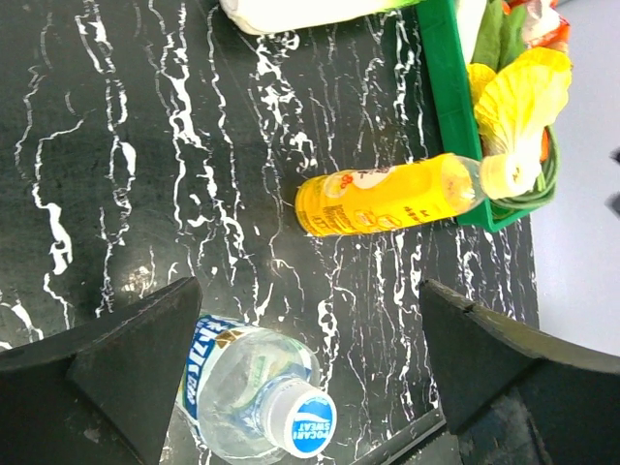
- Which side of the yellow cap @ (507, 174) would I tap, right or left as seen in the image, to move it closer to the orange-juice bottle @ (403, 196)?
= right
- If the orange-juice bottle @ (403, 196) stays put and the yellow cap @ (507, 174) is nudged sideways toward it, is the yellow cap @ (507, 174) nudged right or left?
= left
